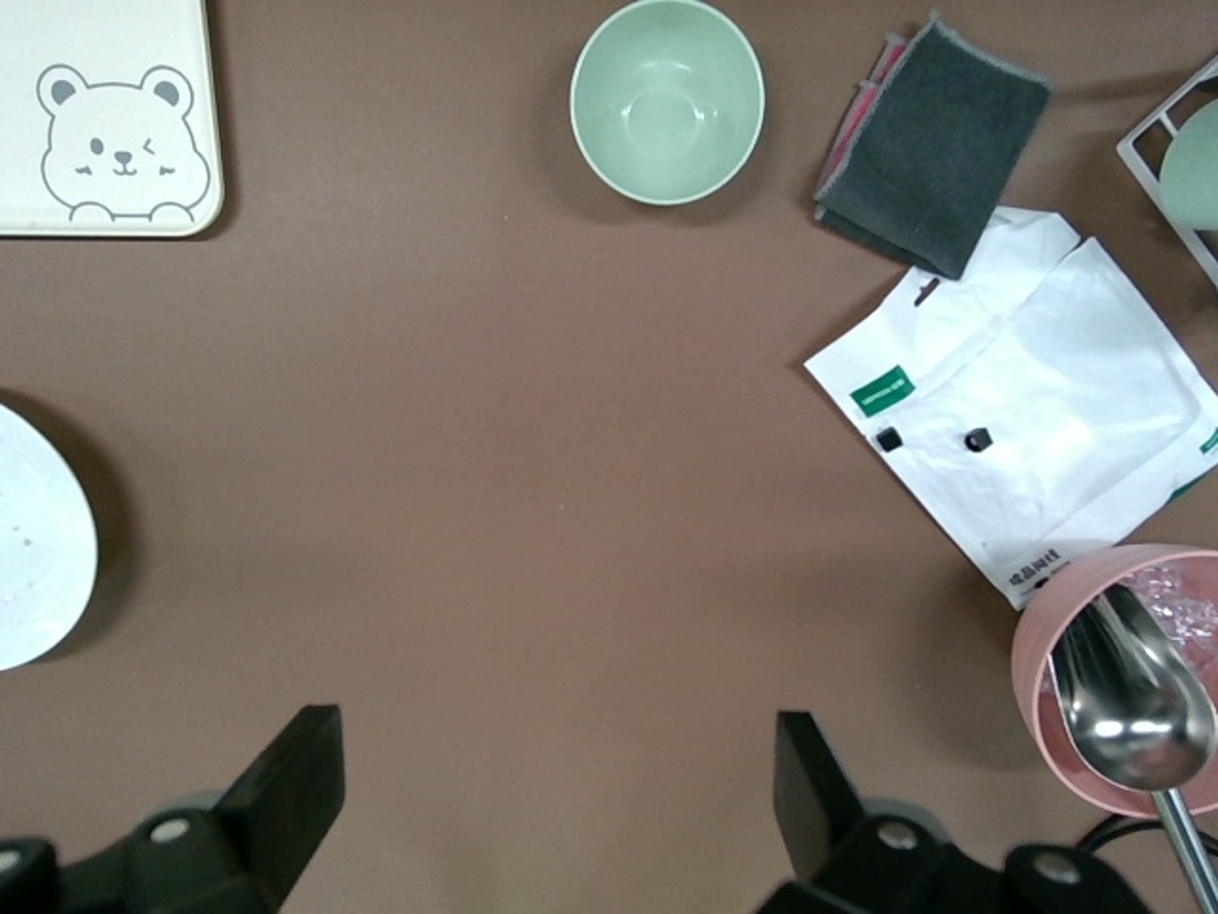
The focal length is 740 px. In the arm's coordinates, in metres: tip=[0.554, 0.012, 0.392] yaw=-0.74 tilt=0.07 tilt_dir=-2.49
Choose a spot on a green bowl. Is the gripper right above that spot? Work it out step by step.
Green bowl: at (667, 84)
Where the gripper would land: (600, 443)
Error right in the image ≈ 0.048 m
Error up in the image ≈ 0.243 m
Image right, in the arm's axes = (cos(yaw), sin(yaw)) = (cos(-0.74), sin(-0.74)) = (0.738, -0.674)
Image up, in the arm's axes = (-sin(yaw), cos(yaw)) = (0.674, 0.738)
Move = error right × image right + error up × image up = 0.048 × (0.738, -0.674) + 0.243 × (0.674, 0.738) = (0.199, 0.147) m
Goal = tip + move = (0.554, 0.012) + (0.199, 0.147) = (0.753, 0.159) m
Length of the move = √(0.199² + 0.147²) = 0.247 m
Lined up (within 0.02 m)? 0.247 ≥ 0.02, so no
